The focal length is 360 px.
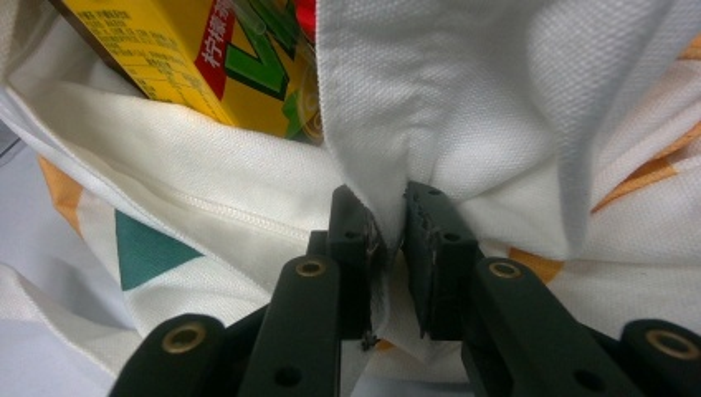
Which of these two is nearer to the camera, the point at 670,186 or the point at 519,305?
the point at 519,305

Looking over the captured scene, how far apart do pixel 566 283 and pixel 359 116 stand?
74 millimetres

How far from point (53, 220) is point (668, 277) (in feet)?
0.835

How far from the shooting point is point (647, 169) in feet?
0.341

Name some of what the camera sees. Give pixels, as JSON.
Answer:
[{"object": "white cloth bag", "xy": [463, 100]}, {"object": "yellow drink box", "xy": [207, 57]}]

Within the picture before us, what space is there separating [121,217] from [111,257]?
0.030m

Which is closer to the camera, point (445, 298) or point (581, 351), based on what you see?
point (581, 351)

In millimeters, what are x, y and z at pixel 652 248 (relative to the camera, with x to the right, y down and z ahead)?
(83, 14, 98)

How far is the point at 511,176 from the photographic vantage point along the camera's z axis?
9.5 centimetres

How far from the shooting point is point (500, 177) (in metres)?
0.094

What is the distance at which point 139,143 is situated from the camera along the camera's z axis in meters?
0.127

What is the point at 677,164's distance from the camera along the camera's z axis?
10.3cm

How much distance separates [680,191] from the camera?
0.328 ft

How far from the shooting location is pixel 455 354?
0.085 metres

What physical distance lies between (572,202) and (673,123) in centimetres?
4.6

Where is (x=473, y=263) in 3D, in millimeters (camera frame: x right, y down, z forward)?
(24, 13, 70)

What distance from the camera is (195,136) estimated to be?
117 mm

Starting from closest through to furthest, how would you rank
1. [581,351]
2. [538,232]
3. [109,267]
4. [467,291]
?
[581,351] → [467,291] → [538,232] → [109,267]
